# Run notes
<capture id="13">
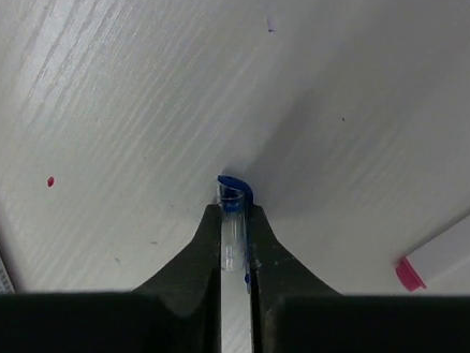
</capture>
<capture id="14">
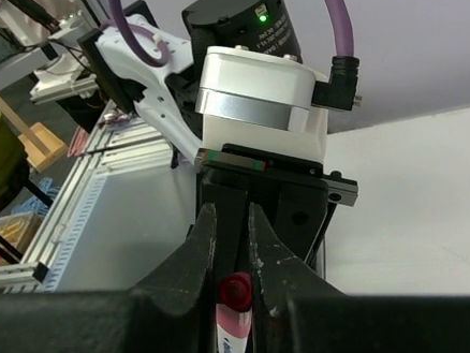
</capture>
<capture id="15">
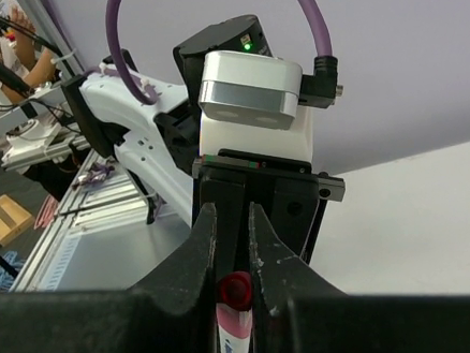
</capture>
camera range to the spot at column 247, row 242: 218 millimetres
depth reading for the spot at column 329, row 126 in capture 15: 769 millimetres
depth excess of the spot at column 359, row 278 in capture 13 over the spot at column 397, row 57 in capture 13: 37 millimetres
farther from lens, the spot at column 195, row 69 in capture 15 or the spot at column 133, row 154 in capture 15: The spot at column 133, row 154 in capture 15
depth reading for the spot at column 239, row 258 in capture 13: 158 millimetres
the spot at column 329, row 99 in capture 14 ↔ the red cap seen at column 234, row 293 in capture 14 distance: 79 millimetres
